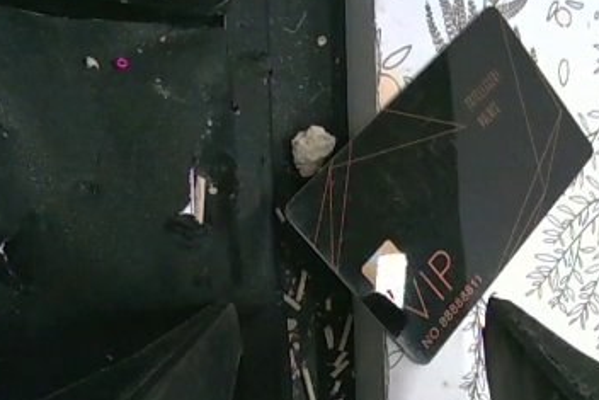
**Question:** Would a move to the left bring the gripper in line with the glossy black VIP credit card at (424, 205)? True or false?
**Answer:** False.

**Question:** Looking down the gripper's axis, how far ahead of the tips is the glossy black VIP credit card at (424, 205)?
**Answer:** Roughly 3.3 centimetres.

